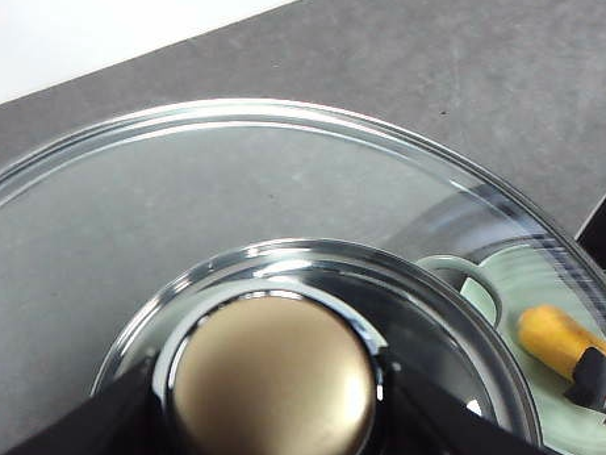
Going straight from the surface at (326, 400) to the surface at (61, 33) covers 69 centimeters.
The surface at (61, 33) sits 68 centimeters from the camera.
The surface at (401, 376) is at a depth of 11 centimeters.
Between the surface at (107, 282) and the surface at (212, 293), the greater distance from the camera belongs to the surface at (107, 282).
